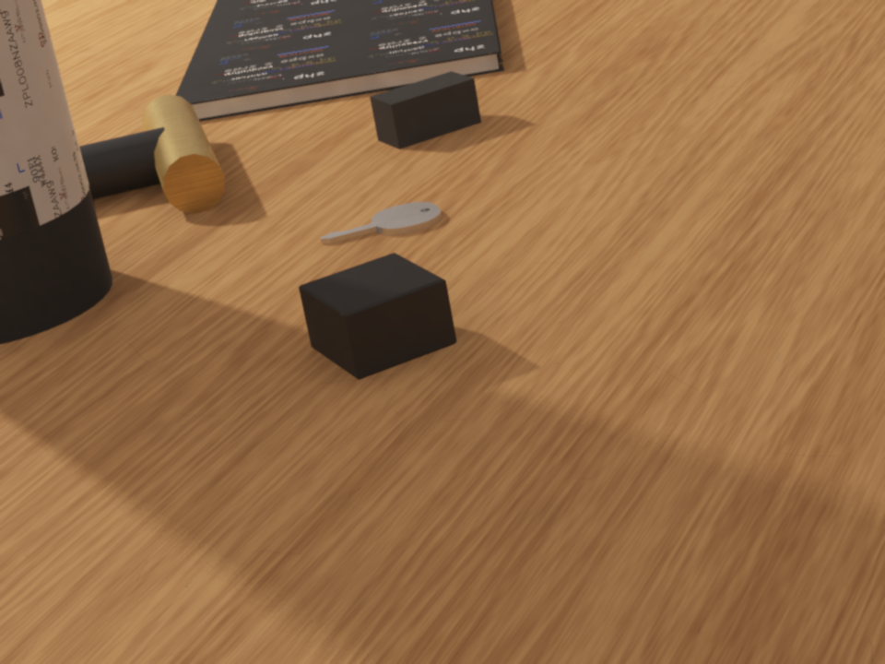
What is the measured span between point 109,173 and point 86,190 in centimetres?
11.4

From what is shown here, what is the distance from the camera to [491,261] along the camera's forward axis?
2.245ft

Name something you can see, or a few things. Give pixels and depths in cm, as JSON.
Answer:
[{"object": "key", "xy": [394, 221], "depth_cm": 73.3}]

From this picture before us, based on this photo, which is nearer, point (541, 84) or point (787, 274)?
point (787, 274)

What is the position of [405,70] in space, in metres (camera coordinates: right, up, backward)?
(-0.019, 0.132, -0.924)

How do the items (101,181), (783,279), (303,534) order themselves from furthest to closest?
(101,181) > (783,279) > (303,534)

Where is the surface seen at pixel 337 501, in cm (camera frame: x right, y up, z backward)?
(-3.0, -4.9, -53.0)

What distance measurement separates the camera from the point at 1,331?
0.689 metres

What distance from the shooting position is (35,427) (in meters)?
0.614

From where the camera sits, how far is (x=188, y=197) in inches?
31.18

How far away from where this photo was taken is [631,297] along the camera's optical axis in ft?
2.071

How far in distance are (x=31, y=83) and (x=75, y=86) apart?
37.8 cm

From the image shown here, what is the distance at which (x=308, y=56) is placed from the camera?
3.197 feet

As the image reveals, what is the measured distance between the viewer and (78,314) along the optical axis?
0.704 m

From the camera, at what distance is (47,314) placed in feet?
2.278

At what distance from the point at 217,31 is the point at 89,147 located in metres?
0.256

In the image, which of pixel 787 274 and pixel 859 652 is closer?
pixel 859 652

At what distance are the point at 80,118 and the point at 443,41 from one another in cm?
19.9
